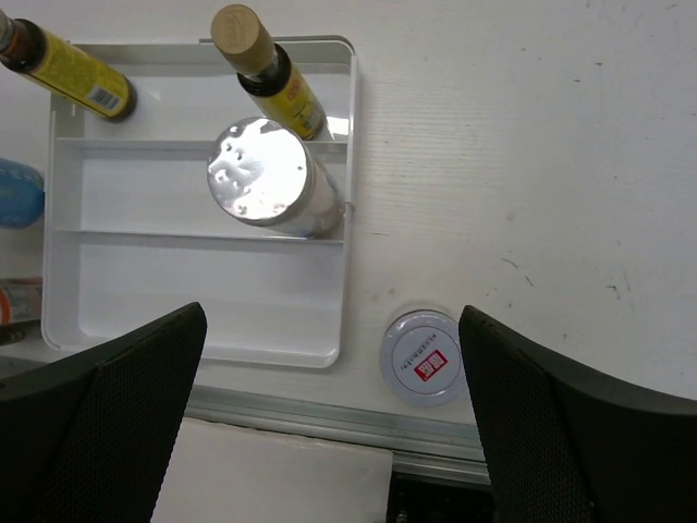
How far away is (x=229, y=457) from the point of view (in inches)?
15.36

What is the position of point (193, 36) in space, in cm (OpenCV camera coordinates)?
(-14.6, -21.8, 39.8)

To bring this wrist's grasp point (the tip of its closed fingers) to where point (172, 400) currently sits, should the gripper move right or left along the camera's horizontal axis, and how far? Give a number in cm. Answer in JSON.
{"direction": "left", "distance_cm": 4.5}

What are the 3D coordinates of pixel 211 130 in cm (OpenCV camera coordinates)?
(-12.6, -12.6, 38.9)

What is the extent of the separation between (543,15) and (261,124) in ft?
0.924

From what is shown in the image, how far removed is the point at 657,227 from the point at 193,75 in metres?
0.424

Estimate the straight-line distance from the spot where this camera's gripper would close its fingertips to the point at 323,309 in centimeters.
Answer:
23.0

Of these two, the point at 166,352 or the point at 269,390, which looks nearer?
the point at 166,352

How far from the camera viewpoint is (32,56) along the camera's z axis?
29.1cm

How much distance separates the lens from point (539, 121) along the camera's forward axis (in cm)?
35.7

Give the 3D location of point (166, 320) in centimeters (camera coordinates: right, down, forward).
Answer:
(-5.3, 1.5, 12.4)

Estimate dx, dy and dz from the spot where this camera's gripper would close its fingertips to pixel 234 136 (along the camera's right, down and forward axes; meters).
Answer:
(-0.056, -0.088, 0.082)

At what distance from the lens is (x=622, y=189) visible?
1.142ft

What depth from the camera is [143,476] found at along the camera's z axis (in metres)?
0.106

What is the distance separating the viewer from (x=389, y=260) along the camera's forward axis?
1.229 feet

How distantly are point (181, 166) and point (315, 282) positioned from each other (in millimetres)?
166

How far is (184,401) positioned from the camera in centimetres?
13.3

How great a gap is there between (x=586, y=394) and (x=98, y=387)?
0.095 metres

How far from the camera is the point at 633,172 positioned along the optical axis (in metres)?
0.347

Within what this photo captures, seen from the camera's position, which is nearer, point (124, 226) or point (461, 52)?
point (461, 52)

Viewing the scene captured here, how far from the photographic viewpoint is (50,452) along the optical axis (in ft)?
0.242

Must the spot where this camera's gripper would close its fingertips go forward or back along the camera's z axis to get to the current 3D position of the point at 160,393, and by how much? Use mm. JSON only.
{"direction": "back", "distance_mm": 33}

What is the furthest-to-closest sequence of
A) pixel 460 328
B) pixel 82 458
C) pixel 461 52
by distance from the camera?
pixel 461 52 → pixel 460 328 → pixel 82 458

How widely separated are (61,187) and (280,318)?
0.232 meters

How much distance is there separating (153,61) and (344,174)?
20.9 centimetres

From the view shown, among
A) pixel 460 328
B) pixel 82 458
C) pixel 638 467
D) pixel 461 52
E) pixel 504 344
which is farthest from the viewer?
pixel 461 52

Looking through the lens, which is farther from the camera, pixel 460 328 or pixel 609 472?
pixel 460 328
